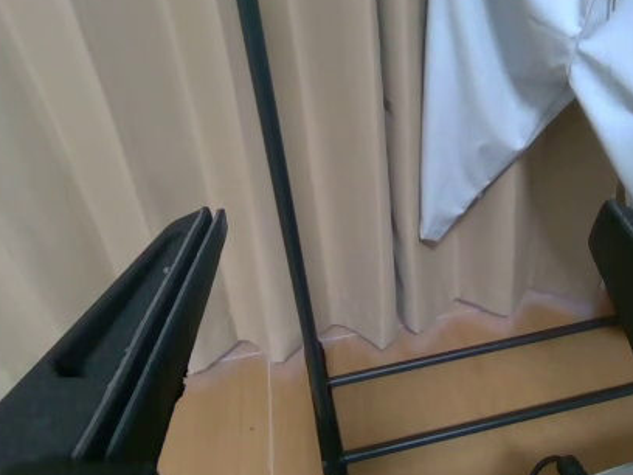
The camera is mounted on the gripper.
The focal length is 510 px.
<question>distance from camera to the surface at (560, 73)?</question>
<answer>63.8 centimeters</answer>
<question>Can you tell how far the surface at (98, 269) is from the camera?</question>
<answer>95.5 centimeters</answer>
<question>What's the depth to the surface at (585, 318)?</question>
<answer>101.2 centimeters</answer>
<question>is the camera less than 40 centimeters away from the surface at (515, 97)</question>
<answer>No</answer>
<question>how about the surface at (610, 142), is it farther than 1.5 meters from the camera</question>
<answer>No</answer>
